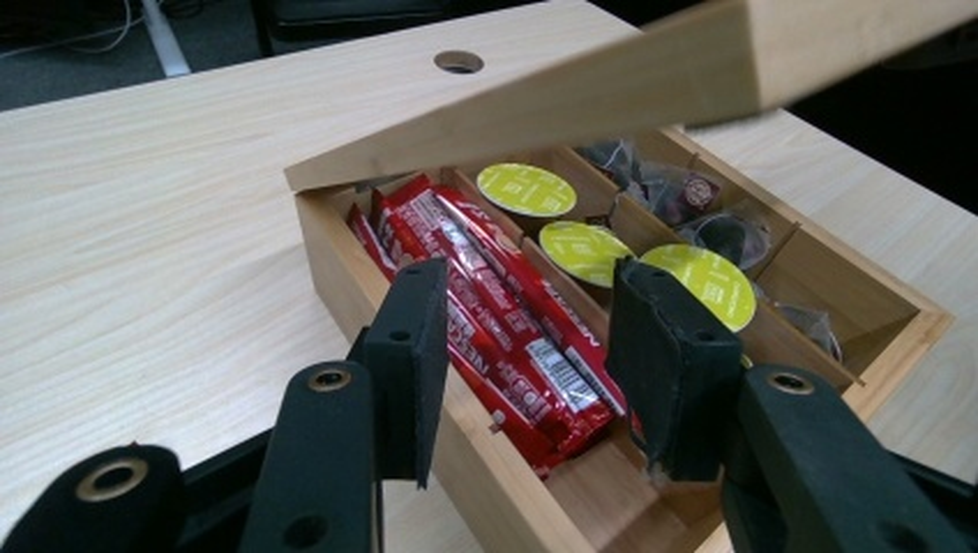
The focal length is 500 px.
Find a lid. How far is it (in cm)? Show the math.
Location: (711, 277)
Endpoints: (668, 246), (753, 313)
Apparent span = sqrt((753 - 668)^2 + (313 - 246)^2) = 108 px
Physical span: about 4.7 cm
Depth = focal length * physical span / apparent span = 500 * 4.7 / 108 = 21.8 cm
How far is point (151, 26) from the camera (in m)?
1.69
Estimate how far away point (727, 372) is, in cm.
7.4
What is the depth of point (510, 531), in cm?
17.3
